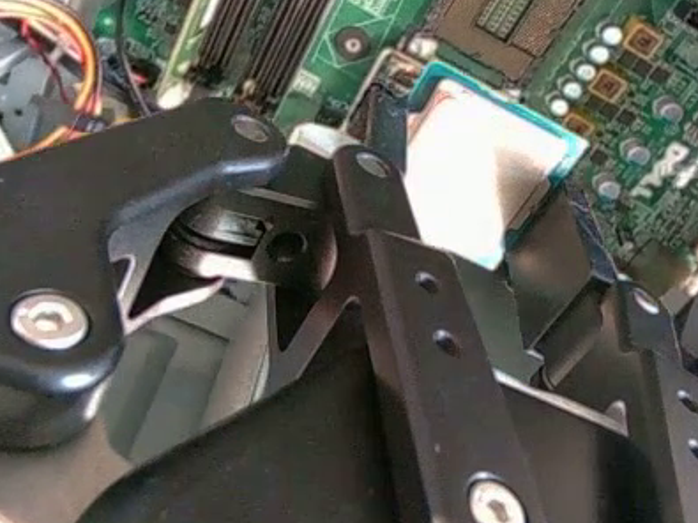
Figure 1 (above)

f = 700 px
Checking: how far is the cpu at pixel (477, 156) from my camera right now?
142 millimeters
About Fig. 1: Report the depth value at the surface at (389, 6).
228 millimeters
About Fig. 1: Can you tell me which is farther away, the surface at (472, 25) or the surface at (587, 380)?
The surface at (472, 25)
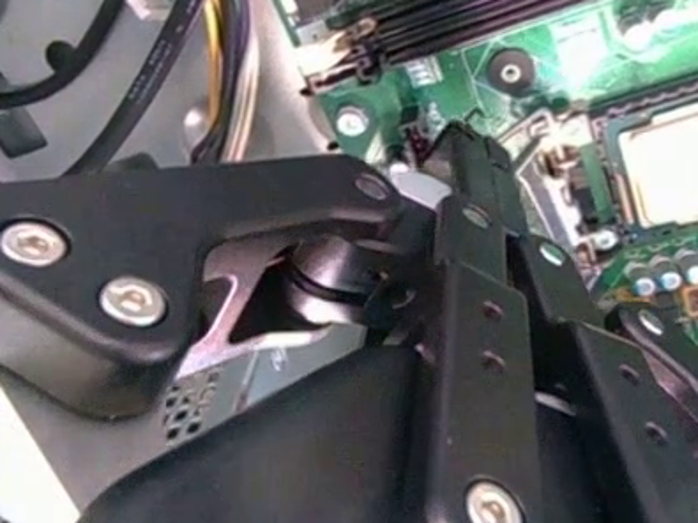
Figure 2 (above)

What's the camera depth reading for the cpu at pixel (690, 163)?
175 millimeters
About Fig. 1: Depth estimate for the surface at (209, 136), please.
101 millimeters
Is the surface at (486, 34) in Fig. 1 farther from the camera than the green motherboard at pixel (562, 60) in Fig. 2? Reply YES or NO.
YES
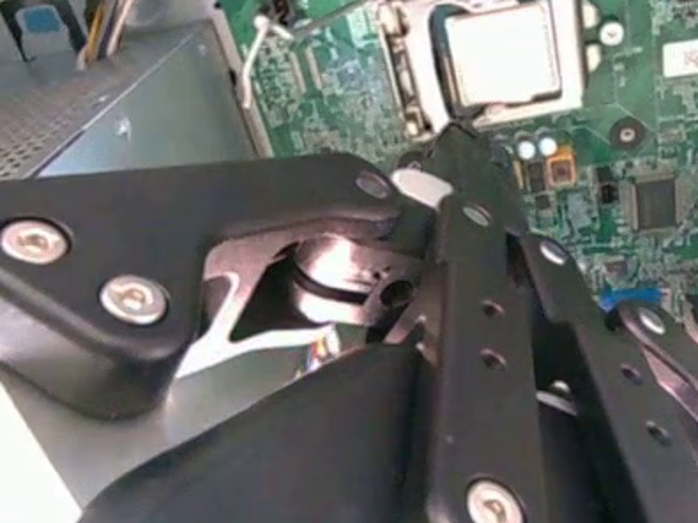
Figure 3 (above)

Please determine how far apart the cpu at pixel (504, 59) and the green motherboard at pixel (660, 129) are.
62 millimeters
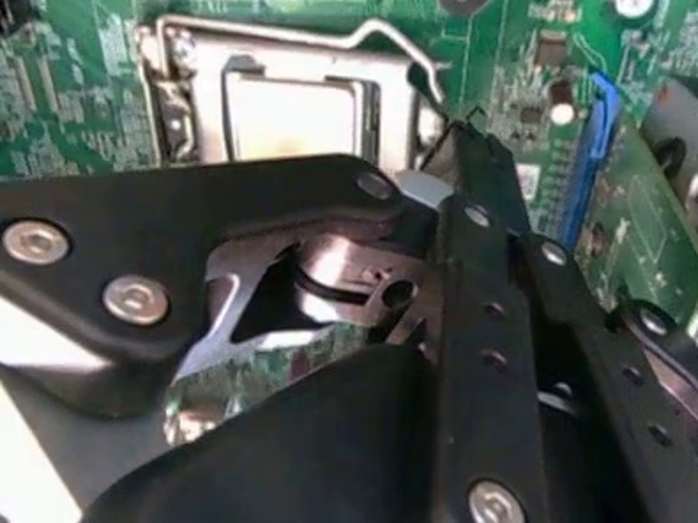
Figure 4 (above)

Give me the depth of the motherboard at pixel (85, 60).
178 millimeters
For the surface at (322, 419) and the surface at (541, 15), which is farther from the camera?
The surface at (541, 15)
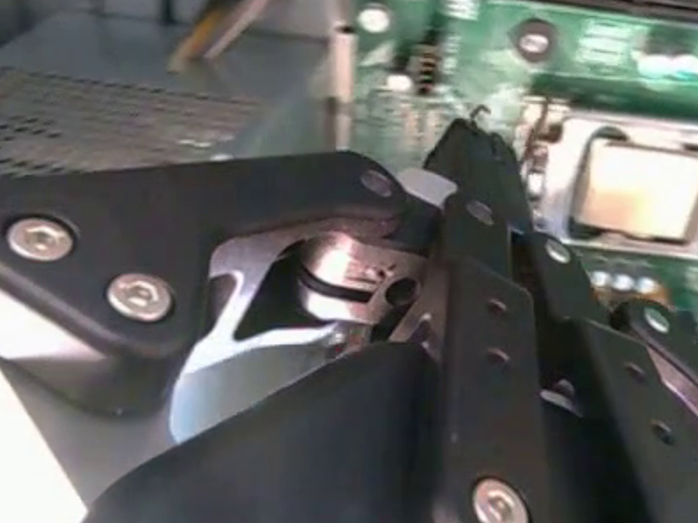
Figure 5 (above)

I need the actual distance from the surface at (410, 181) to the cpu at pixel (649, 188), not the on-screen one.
101 millimeters
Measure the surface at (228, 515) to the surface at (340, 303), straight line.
54 millimeters
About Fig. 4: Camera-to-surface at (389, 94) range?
168 millimeters
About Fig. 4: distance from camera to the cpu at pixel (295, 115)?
174 millimeters
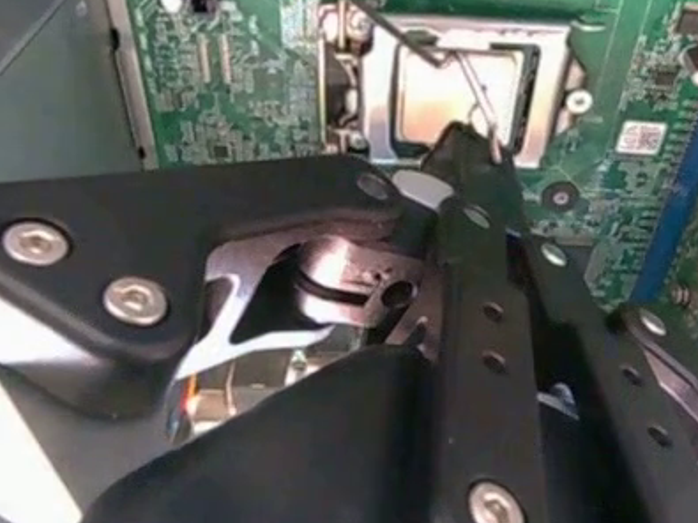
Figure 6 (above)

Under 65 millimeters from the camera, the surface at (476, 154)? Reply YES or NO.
NO
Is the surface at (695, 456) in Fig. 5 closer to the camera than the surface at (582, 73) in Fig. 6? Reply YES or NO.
YES
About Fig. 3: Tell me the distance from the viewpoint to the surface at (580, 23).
210 millimeters
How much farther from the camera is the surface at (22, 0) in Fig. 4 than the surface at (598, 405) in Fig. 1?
61 millimeters
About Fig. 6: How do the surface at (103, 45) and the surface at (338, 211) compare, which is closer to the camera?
The surface at (338, 211)
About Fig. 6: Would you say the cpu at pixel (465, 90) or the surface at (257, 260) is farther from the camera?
The cpu at pixel (465, 90)
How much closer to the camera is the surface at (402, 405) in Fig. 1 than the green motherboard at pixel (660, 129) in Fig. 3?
159 millimeters
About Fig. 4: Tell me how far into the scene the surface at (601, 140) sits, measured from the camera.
161 millimeters
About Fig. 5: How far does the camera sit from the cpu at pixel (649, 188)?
195 millimeters
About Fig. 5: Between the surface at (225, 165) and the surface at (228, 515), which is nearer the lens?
The surface at (228, 515)
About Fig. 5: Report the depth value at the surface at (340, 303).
115 millimeters
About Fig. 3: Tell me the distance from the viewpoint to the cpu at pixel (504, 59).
219 millimeters
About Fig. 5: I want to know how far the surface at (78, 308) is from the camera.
72 millimeters
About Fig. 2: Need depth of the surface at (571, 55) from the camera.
170 millimeters
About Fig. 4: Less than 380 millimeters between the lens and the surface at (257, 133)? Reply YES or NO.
YES
